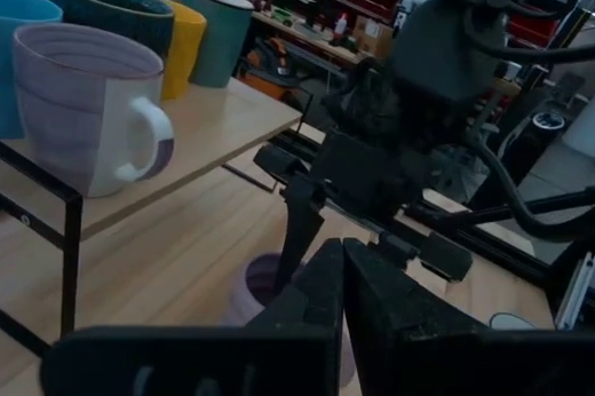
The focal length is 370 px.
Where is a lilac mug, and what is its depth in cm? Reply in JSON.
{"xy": [87, 80], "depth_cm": 21.2}
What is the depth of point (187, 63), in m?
0.447
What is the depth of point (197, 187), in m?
0.580
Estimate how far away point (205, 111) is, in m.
0.465
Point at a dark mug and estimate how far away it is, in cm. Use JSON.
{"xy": [112, 7], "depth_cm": 29.8}
